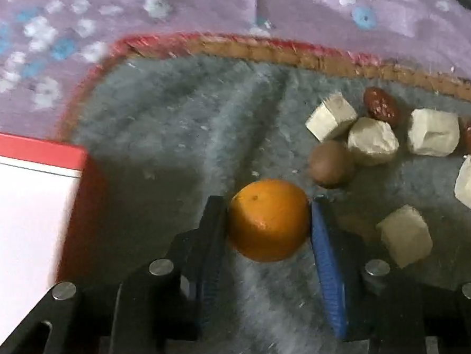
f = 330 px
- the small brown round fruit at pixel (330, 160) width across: 2.3 cm
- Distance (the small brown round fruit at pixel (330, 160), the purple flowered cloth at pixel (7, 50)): 26.2 cm
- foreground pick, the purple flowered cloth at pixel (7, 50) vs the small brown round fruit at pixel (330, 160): the small brown round fruit
